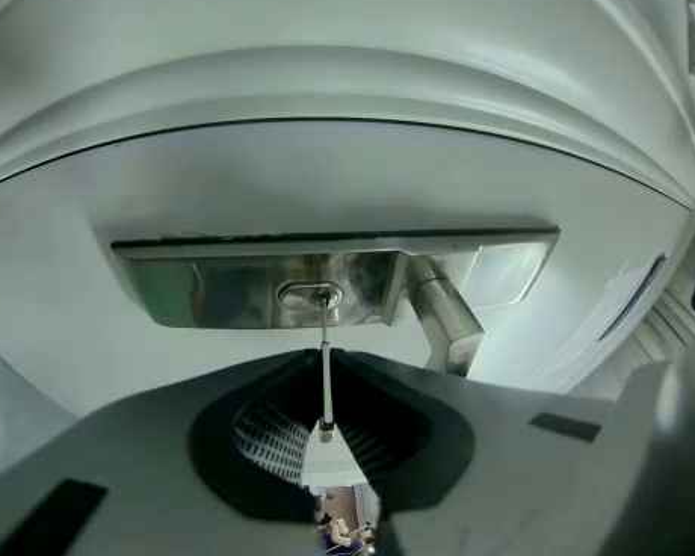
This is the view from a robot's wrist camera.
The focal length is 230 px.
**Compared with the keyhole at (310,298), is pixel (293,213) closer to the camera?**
Yep

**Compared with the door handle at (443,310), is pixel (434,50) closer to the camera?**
Yep

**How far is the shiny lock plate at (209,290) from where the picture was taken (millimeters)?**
It's 124 millimeters away.

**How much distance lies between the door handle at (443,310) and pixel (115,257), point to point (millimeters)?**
Around 206 millimeters, point to point.

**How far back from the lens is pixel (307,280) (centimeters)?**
It's 13.0 centimeters away.

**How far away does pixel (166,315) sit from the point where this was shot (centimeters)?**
I'd say 13.3 centimeters.

